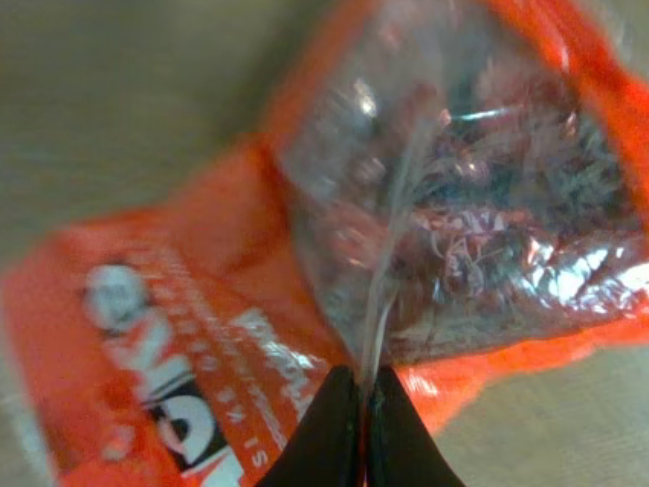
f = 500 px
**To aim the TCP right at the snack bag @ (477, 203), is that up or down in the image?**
Up

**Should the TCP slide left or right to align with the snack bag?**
Right

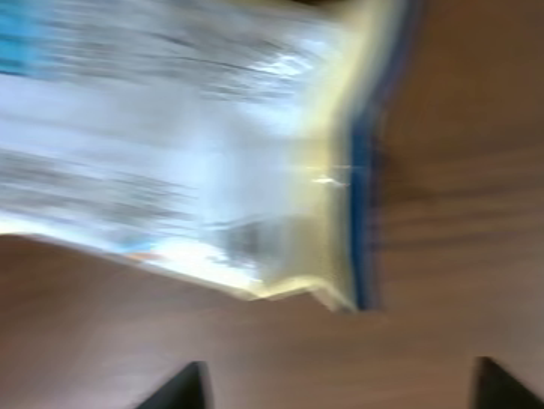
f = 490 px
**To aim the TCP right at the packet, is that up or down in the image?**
Up

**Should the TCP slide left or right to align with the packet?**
Left

